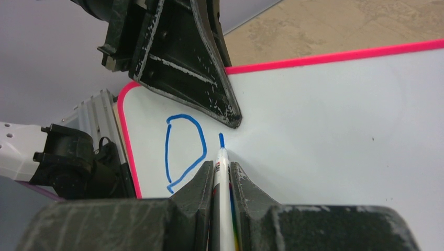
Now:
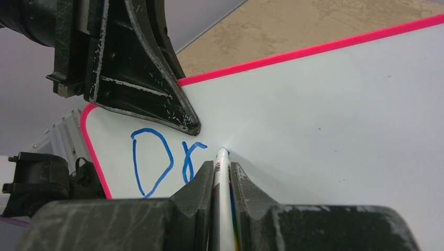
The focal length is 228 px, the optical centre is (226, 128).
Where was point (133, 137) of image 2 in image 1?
[169, 122]
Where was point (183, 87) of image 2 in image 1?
[230, 76]
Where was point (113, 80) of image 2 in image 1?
[161, 60]
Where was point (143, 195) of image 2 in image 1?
[168, 183]
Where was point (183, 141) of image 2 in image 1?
[220, 132]
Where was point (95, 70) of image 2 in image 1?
[145, 47]
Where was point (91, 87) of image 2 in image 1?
[138, 64]
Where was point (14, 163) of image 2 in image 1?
[45, 134]
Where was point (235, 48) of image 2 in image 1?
[270, 45]
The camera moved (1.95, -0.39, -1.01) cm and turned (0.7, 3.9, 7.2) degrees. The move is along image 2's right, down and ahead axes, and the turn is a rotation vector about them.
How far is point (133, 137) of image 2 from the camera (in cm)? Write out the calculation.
Same point in image 1: (169, 122)
Lens distortion: small
Corrected for the turn = (169, 122) rotated by (-0.7, -3.9, -7.2) degrees = (152, 133)
Shift in x = 152 - 133 = 19 px
Pixels from centre = 152 - 226 = -74 px
Depth = (focal length × move right - pixels from centre × move ahead) / shift = (228 × 1.95 - (-74) × (-1.01)) / 19 = (444.6 - 74.74) / 19 = 369.86 / 19 = 19.5 cm
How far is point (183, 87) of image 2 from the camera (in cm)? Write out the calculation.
Same point in image 1: (230, 76)
Lens distortion: small
Corrected for the turn = (230, 76) rotated by (-0.7, -3.9, -7.2) degrees = (208, 80)
Shift in x = 208 - 183 = 25 px
Pixels from centre = 208 - 226 = -18 px
Depth = (focal length × move right - pixels from centre × move ahead) / shift = (228 × 1.95 - (-18) × (-1.01)) / 25 = (444.6 - 18.18) / 25 = 426.42 / 25 = 17.1 cm
